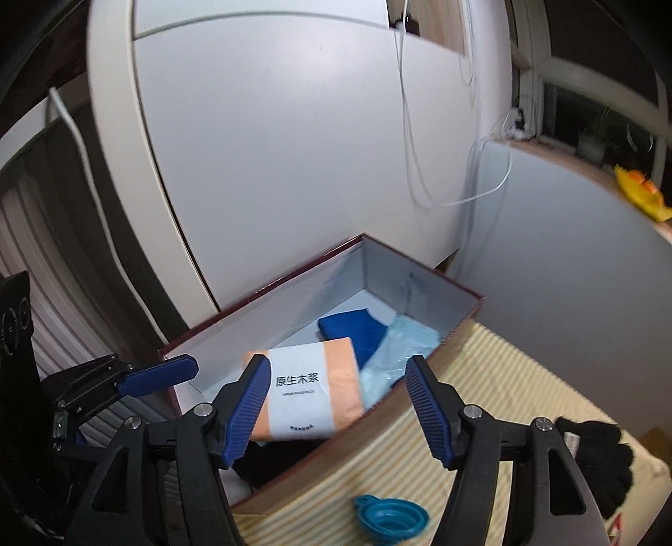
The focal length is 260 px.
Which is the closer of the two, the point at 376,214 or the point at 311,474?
the point at 311,474

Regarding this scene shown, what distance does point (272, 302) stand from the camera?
11.85 inches

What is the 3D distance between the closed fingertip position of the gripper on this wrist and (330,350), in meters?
0.100

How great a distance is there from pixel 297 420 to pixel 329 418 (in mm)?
27

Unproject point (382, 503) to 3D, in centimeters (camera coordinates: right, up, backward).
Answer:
(4.1, -19.3, -17.6)

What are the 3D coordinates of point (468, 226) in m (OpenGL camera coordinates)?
(0.348, 0.172, -0.610)

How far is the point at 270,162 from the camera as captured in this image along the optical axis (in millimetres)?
229

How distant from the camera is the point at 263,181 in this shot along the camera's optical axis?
0.770 feet

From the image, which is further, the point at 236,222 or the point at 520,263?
the point at 520,263

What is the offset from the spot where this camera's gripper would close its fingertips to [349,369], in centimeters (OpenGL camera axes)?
(0.9, -3.0, -8.6)

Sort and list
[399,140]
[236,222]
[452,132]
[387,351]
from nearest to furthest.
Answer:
[236,222] < [387,351] < [399,140] < [452,132]

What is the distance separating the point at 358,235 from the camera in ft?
1.203

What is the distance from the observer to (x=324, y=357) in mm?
224

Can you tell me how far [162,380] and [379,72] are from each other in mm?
388

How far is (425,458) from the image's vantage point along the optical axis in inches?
8.45

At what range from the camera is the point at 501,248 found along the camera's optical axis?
1.856ft

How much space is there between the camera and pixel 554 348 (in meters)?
0.528

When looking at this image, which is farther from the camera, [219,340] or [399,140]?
[399,140]

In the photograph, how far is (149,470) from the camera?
48 millimetres

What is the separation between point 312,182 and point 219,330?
196 millimetres

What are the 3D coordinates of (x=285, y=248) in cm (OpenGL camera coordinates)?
(-6.0, 5.0, -29.5)

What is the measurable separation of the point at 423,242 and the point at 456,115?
0.903ft

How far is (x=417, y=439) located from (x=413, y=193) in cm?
36.8

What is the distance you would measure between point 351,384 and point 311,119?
0.857ft

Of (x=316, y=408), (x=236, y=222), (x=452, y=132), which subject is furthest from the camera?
(x=452, y=132)

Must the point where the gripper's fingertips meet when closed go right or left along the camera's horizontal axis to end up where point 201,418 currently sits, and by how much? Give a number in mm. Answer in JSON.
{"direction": "left", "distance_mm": 45}

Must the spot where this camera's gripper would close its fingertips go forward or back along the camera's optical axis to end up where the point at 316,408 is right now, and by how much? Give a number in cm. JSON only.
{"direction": "forward", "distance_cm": 6.6}
